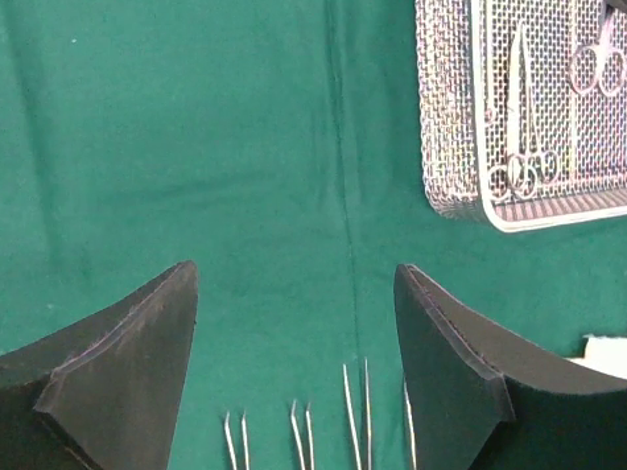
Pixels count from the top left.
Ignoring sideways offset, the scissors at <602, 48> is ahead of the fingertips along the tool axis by 312 millimetres.
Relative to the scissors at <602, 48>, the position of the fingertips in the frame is lower.
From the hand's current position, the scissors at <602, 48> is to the right.
